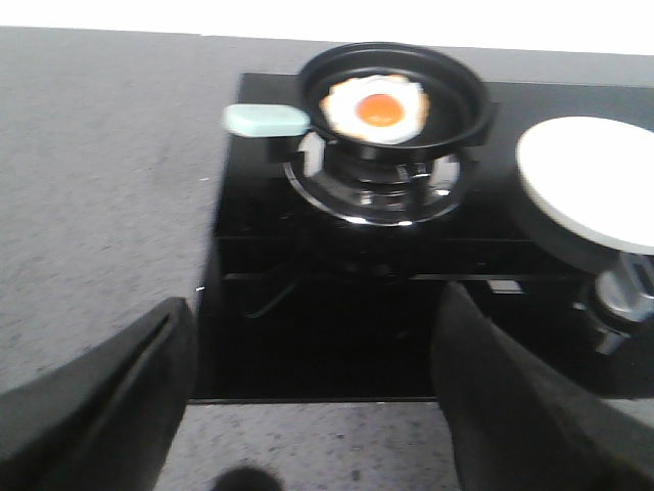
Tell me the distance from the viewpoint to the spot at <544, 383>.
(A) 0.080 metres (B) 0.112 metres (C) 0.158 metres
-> (A)
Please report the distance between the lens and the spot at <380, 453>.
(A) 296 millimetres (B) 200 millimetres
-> (A)
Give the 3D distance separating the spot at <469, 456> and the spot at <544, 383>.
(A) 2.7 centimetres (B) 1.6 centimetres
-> (A)
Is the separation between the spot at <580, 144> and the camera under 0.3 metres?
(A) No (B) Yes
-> (A)
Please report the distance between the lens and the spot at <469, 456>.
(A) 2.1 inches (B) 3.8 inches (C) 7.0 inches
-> (B)
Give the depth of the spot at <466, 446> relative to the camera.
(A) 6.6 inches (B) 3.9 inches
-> (B)
